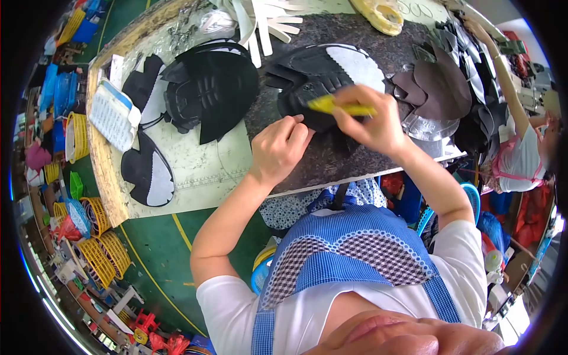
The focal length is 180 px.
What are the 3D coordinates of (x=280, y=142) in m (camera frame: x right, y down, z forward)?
(-0.016, -0.047, 0.255)

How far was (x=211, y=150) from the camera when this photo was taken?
1.163ft

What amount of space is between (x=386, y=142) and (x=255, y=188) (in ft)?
0.72

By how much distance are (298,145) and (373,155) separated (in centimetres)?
17.5

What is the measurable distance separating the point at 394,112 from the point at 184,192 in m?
0.45

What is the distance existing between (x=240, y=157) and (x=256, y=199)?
10.0cm

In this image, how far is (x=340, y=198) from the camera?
16.91 inches

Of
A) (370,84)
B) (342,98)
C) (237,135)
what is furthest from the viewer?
(237,135)

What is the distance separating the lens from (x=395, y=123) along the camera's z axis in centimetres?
21.9

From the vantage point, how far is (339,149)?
1.103ft

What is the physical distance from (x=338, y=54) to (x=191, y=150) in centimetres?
35.5

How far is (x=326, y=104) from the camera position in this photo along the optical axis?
0.27 metres

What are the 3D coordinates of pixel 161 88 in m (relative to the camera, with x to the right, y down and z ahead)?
(-0.298, -0.196, 0.298)

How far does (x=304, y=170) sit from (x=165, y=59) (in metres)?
0.42

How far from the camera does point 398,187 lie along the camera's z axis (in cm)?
86.6

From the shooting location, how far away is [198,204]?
38.2 centimetres

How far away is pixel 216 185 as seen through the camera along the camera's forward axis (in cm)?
37.2

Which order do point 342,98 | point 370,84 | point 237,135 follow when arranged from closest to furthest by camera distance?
1. point 342,98
2. point 370,84
3. point 237,135

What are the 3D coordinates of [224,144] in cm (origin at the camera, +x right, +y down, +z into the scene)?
(-14.0, -6.3, 35.3)

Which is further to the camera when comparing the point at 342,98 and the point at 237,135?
the point at 237,135

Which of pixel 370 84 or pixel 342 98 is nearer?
pixel 342 98

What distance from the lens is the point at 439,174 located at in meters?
0.24
